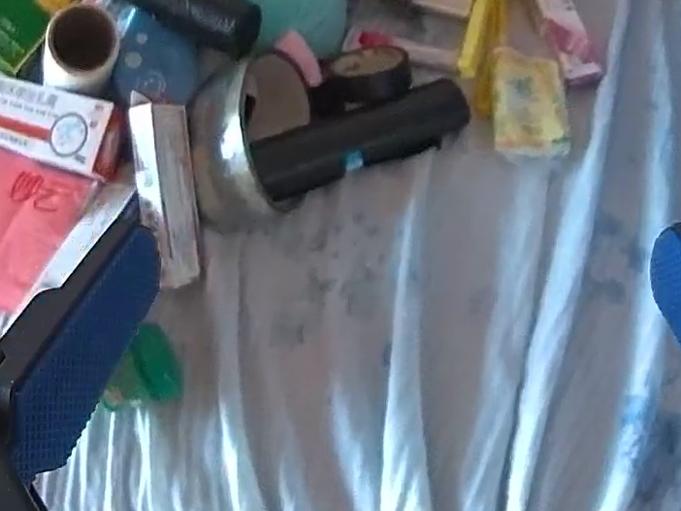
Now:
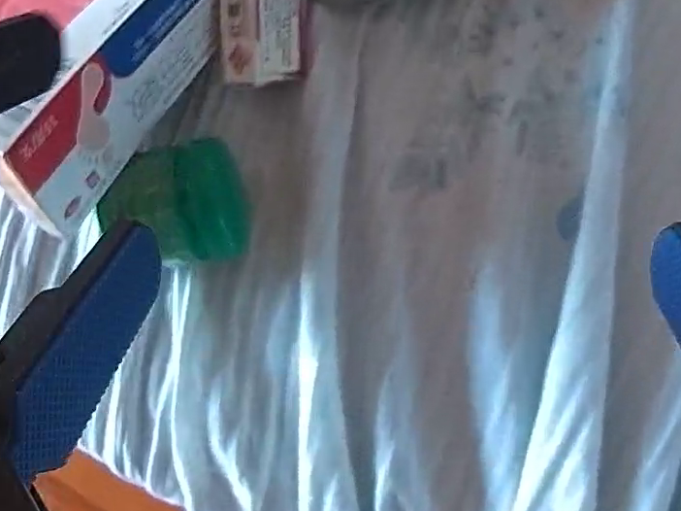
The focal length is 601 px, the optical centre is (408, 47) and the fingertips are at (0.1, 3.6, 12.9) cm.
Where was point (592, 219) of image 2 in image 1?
[398, 351]
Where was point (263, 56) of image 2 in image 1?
[176, 269]
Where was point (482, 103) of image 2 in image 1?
[322, 284]
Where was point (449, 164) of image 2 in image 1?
[305, 326]
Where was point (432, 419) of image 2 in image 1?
[317, 485]
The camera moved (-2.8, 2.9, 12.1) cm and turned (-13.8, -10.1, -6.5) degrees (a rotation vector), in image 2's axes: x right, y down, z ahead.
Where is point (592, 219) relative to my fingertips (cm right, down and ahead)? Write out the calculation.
Match in image 1: (398, 351)
Lens distortion: too large to triangulate
Depth by eye: about 19.9 cm
Right of the camera: about 6.5 cm
Down from the camera: about 6.1 cm
Offset = (right, down, depth) - fingertips = (6.5, 6.1, 19.9) - (0.1, 3.6, 12.9) = (6.4, 2.5, 7.0) cm
Would the fingertips close on that exact spot? no
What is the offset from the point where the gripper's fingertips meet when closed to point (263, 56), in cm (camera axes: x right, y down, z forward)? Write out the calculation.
Match in image 1: (176, 269)
Lens distortion: too large to triangulate
Depth by eye: about 20.6 cm
Right of the camera = (x - centre x) * depth / focal length = (263 - 408) * 20.6 / 601 = -5.0 cm
Down from the camera = (y - centre y) * depth / focal length = (56 - 47) * 20.6 / 601 = 0.3 cm
Offset = (right, down, depth) - fingertips = (-5.0, 0.3, 20.6) - (0.1, 3.6, 12.9) = (-5.1, -3.3, 7.7) cm
Would the fingertips close on that exact spot? no
